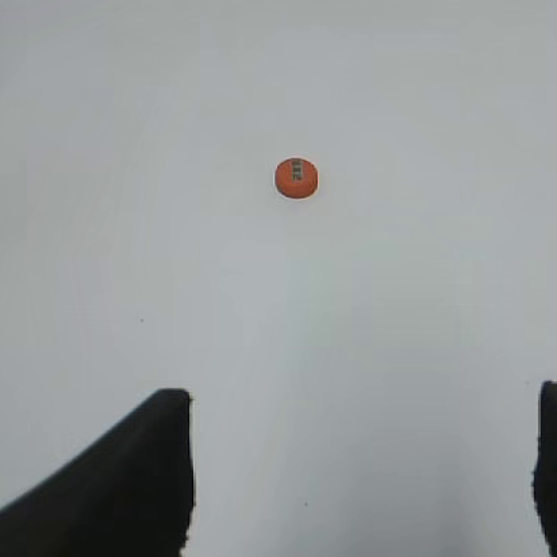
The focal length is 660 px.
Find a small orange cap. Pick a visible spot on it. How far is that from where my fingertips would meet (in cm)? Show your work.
Where the fingertips would meet: pixel (369, 439), depth ≈ 12.1 cm
Small orange cap: pixel (296, 176), depth ≈ 44.4 cm
Forward = object depth - fingertip depth = 44.4 - 12.1 = 32.3 cm
Right of the fingertips ≈ -5.2 cm
Down from the fingertips ≈ -10.8 cm
Total distance = √(forward² + right² + down²) = √(32.3² + (-5.2)² + (-10.8)²) = 34.5 cm
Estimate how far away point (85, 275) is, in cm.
39.6
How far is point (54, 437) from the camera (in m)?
0.336
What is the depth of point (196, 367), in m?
0.367
